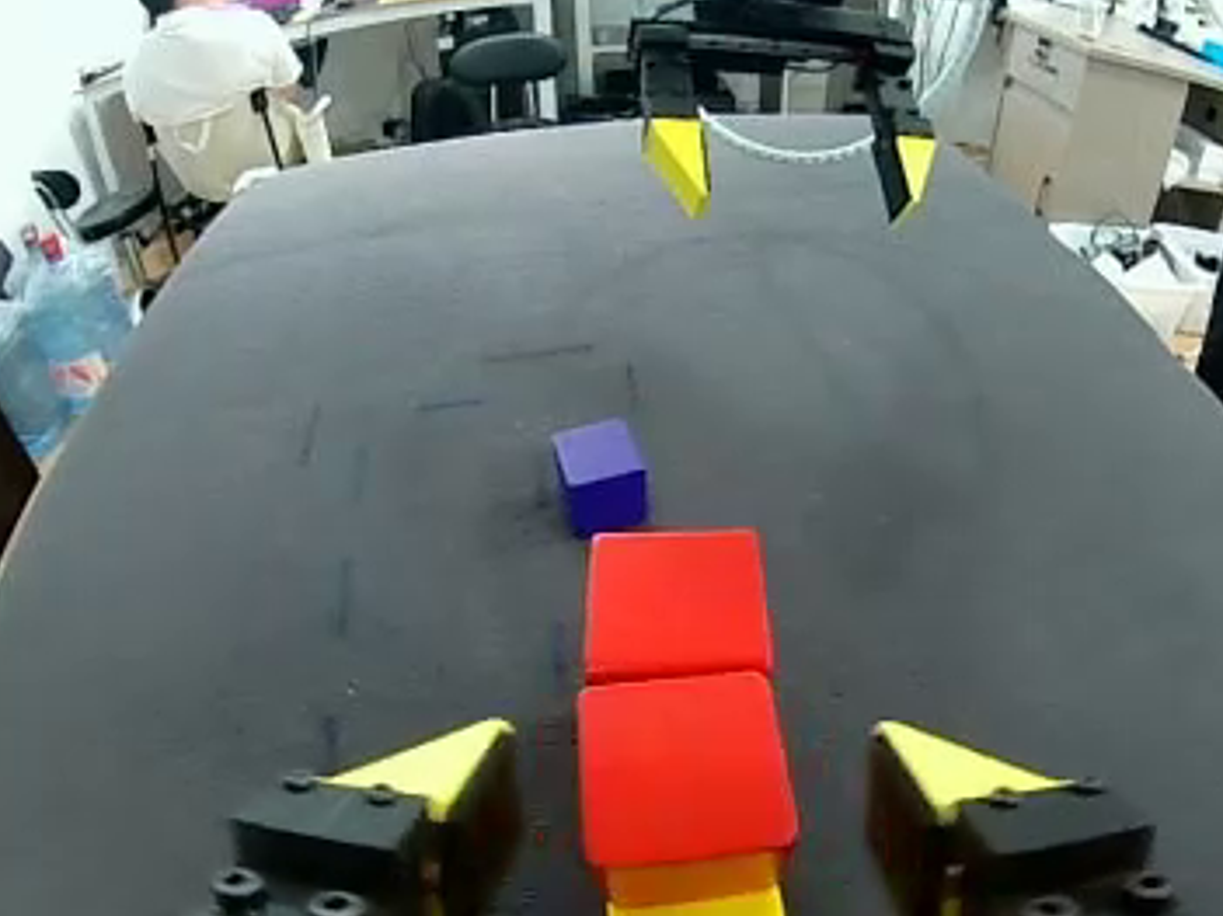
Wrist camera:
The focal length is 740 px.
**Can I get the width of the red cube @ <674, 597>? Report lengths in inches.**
Roughly 1.2in

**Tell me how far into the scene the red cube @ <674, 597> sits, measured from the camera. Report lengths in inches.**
Roughly 4.9in

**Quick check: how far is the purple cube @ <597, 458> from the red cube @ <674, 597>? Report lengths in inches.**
Roughly 6.1in

